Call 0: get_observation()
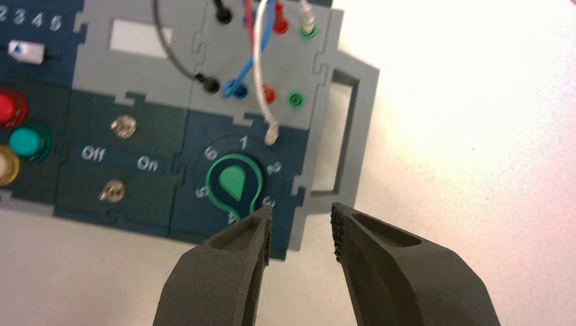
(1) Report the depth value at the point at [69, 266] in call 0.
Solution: 33.3 cm.
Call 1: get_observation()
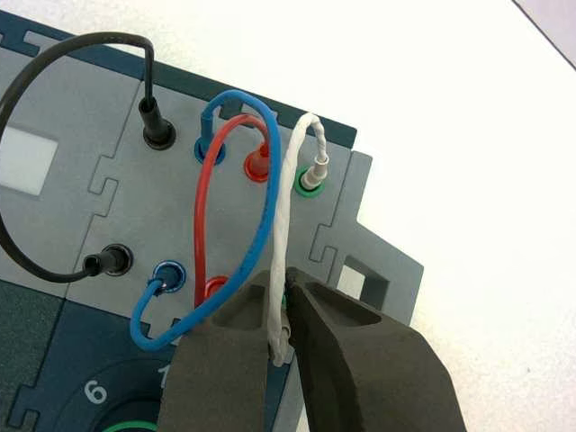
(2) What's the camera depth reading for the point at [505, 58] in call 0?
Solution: 31.6 cm.
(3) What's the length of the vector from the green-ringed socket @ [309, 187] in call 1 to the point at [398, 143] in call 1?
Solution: 13.5 cm.
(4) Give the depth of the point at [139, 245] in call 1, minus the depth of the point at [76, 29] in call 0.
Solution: -7.6 cm.
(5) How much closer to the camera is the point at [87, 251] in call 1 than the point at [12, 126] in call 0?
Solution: 8.2 cm.
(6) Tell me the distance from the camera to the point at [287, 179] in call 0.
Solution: 23.7 cm.
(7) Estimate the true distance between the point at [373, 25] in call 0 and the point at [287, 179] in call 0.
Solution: 20.4 cm.
